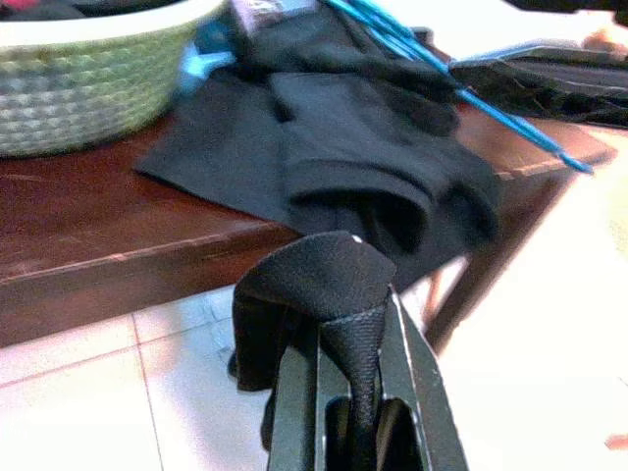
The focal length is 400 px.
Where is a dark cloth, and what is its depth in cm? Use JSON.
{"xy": [315, 136], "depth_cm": 26.3}
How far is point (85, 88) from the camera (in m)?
0.23
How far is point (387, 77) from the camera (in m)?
0.33
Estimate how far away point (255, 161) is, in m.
0.28
